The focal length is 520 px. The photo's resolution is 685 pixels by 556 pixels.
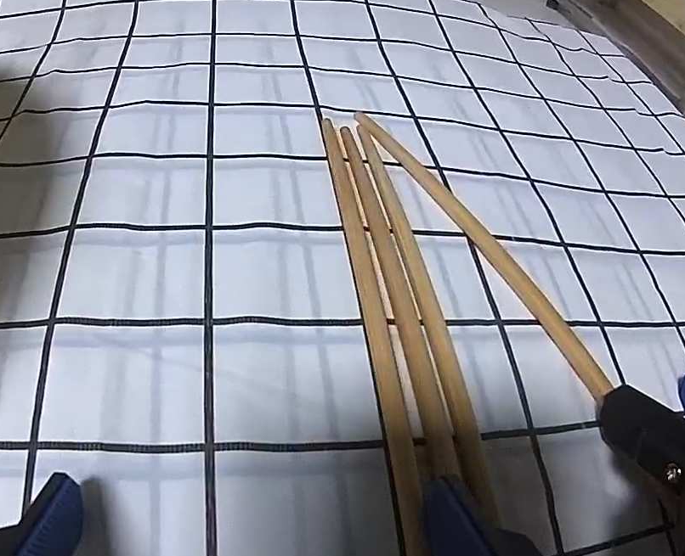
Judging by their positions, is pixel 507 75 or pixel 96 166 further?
pixel 507 75

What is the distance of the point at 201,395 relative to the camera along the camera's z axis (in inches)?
5.14

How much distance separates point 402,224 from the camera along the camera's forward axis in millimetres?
182

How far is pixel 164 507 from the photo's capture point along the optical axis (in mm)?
109

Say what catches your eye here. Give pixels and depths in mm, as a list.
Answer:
- checked cloth (170, 284): 151 mm
- single chopstick (509, 270): 184 mm

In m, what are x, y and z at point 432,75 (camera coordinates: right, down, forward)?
(0.052, -0.111, 0.270)

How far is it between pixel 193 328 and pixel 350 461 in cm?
5.8

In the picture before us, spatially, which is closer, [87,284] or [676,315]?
[87,284]

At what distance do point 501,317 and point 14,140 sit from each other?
0.202m

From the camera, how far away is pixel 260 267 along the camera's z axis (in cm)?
16.1

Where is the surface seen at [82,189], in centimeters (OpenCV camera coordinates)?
(-9.2, -3.4, 17.0)

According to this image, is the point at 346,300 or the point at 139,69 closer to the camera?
the point at 346,300

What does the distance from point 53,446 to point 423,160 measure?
176 millimetres

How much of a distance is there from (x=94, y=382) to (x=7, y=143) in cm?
12.6

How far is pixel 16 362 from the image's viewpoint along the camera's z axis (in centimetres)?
12.4

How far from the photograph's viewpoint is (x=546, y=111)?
0.890ft

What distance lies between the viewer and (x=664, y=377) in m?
0.169

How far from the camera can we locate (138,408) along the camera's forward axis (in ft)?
0.406
